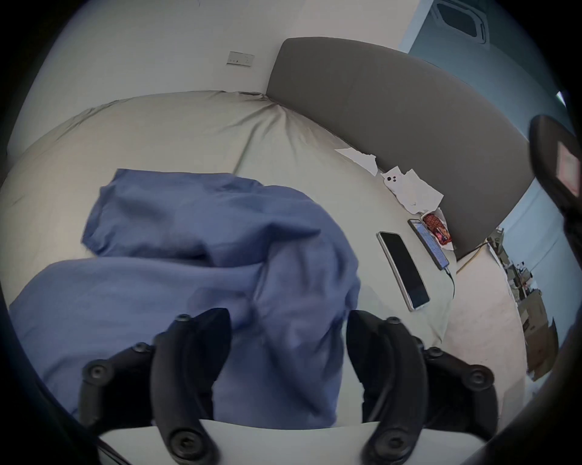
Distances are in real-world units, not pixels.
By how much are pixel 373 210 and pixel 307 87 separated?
0.803 metres

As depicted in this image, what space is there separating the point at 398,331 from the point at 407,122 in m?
0.666

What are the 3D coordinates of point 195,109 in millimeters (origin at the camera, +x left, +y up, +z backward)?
(351, 453, -459)

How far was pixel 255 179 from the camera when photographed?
28.3 cm

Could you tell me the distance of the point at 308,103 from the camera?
0.736m

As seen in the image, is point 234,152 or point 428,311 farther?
point 234,152

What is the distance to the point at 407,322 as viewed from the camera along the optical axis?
19.7 centimetres

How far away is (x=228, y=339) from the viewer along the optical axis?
0.099m

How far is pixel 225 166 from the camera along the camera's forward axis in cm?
28.0

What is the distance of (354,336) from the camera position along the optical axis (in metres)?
0.098

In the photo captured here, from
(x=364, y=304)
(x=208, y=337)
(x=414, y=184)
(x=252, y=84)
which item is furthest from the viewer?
(x=252, y=84)

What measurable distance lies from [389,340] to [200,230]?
0.542 feet

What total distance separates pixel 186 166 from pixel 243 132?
0.226 metres

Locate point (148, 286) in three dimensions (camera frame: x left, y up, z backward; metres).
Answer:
(0.135, -0.050, -0.121)

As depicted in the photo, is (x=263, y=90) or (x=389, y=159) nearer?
(x=389, y=159)

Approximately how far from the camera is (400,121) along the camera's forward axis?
0.447 meters

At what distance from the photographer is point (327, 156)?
47.0 cm

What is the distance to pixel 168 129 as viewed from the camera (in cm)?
31.7

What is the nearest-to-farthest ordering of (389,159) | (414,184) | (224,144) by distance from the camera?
1. (224,144)
2. (414,184)
3. (389,159)

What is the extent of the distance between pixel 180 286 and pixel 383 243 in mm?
314

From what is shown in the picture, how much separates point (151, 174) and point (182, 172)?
0.175ft

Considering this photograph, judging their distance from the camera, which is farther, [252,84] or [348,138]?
[252,84]

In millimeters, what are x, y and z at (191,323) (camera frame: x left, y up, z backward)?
(52, -47, -72)
